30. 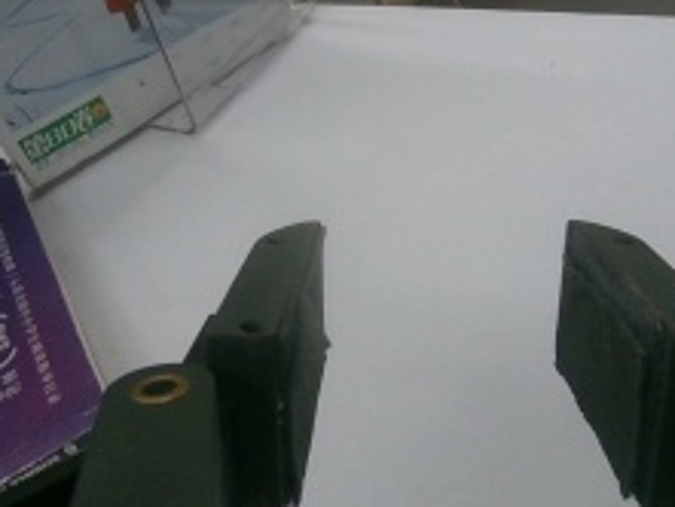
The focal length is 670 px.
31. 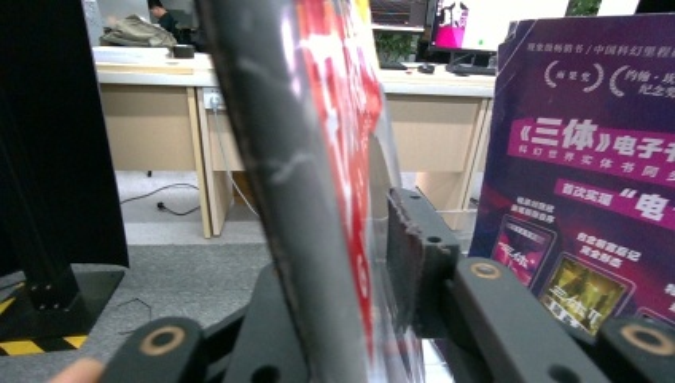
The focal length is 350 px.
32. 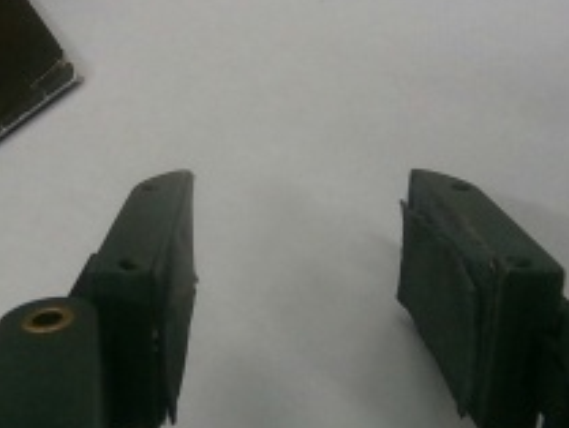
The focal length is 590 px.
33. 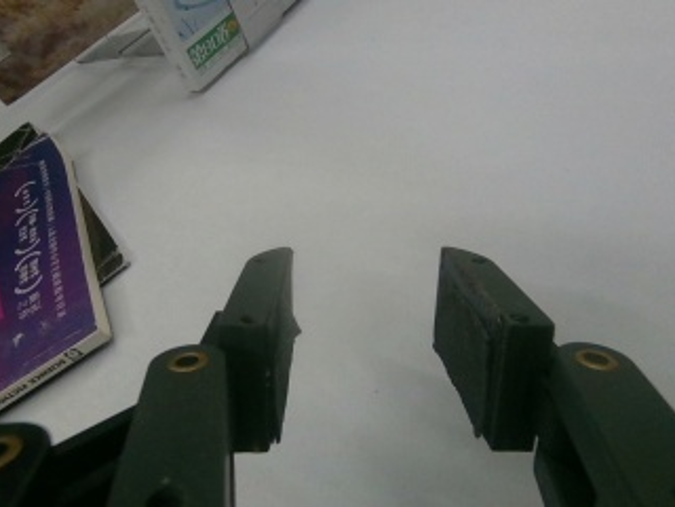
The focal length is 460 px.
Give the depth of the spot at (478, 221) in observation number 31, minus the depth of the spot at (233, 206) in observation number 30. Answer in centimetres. -4.2
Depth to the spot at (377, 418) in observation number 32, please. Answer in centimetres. 10.8
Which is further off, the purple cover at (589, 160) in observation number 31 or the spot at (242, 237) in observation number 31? spot at (242, 237) in observation number 31
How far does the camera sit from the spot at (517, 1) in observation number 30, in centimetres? 181.6
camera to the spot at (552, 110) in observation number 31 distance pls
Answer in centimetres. 19.8
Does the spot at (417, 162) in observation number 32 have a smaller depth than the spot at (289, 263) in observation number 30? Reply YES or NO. NO.
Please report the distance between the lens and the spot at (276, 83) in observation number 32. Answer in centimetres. 15.9
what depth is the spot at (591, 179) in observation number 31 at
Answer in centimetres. 18.4
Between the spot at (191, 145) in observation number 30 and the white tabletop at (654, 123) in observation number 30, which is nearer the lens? white tabletop at (654, 123) in observation number 30
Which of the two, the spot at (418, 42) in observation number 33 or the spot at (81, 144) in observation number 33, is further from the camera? spot at (81, 144) in observation number 33
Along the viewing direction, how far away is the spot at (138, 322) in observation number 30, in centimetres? 27.0
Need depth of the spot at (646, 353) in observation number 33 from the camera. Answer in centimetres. 12.2
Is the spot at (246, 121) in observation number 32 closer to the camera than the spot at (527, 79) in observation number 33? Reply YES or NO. YES.
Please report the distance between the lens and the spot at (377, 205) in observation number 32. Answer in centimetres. 13.0
